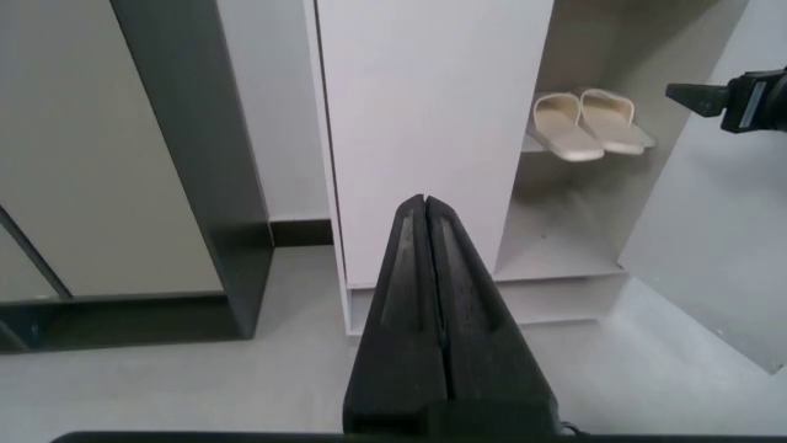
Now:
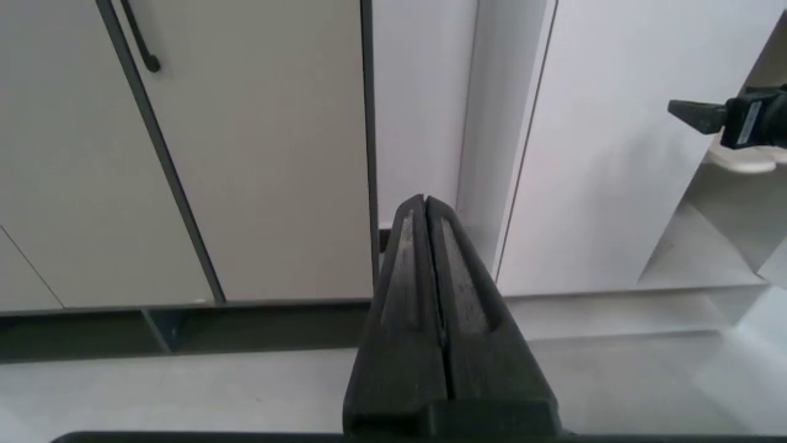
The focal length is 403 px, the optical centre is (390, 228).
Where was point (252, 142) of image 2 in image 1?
[40, 136]
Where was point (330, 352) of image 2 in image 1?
[197, 347]
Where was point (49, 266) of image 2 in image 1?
out of view
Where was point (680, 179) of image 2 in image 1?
[508, 167]
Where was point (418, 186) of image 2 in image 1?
[300, 179]
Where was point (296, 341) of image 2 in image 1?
[161, 336]
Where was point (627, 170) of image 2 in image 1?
[448, 159]
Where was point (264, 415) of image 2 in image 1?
[116, 410]
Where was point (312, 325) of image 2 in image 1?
[178, 320]
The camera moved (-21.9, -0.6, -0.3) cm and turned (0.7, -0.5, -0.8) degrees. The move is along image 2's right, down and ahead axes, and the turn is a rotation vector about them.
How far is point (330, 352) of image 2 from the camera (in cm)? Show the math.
Same point in image 1: (197, 347)
Lens distortion: small
With the camera's turn undone = (197, 347) rotated by (-0.7, 0.5, 0.8) degrees = (199, 349)
Disparity in x = 199 - 330 = -131 px
Pixels from centre = 199 - 390 = -191 px
Depth = (focal length * move right - pixels from centre * move ahead) / disparity = (403 * (-21.9) - (-191) * (-0.3)) / (-131) = (-8825.7 - 57.3) / (-131) = -8883 / (-131) = 67.8 cm
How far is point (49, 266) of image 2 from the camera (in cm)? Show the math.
Same point in image 1: out of view, so can't triangulate
Estimated depth ~ 51.5 cm
